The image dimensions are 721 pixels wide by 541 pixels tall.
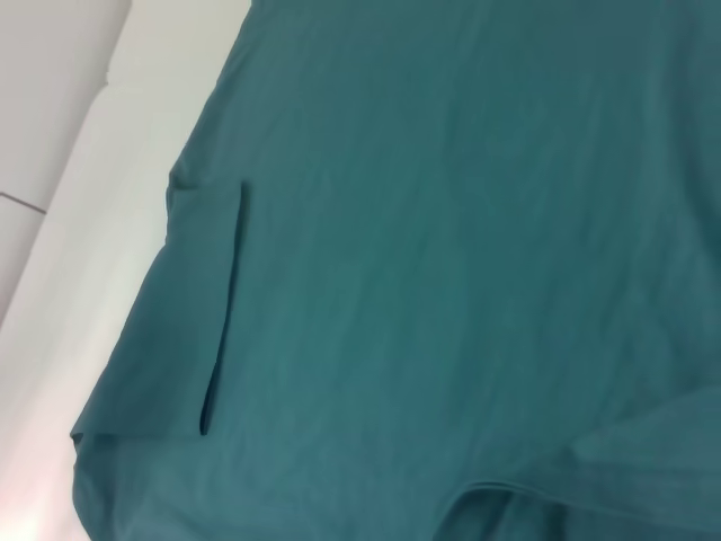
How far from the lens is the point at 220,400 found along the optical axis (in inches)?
17.64

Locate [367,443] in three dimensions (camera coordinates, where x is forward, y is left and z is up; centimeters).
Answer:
(35.6, 0.0, -8.9)

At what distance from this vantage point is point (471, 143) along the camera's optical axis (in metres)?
0.378

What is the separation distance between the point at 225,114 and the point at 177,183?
0.230 feet

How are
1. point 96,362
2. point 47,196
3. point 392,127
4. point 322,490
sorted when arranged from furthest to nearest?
point 47,196, point 96,362, point 392,127, point 322,490

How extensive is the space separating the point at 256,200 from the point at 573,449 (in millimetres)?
300

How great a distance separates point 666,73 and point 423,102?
0.145 meters

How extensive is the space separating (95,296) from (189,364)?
0.629 ft

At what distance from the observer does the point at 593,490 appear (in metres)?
0.272

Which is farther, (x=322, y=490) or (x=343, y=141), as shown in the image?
(x=343, y=141)

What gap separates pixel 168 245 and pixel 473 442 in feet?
1.055

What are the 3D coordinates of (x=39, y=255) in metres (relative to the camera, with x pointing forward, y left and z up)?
(0.738, 0.351, 0.020)

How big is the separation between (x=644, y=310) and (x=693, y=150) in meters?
0.073

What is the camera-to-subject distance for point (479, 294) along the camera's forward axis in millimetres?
340

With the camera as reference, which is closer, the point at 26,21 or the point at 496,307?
the point at 496,307

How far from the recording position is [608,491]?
26.8 cm

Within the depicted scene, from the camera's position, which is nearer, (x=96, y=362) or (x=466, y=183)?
(x=466, y=183)

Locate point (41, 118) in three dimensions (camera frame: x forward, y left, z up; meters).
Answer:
(0.770, 0.364, 0.173)

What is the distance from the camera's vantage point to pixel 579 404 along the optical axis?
0.288 m

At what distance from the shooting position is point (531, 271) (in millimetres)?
325

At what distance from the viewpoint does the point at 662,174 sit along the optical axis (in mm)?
298

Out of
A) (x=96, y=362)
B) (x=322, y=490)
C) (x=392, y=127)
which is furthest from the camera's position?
(x=96, y=362)

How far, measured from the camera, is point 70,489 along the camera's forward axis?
538 millimetres
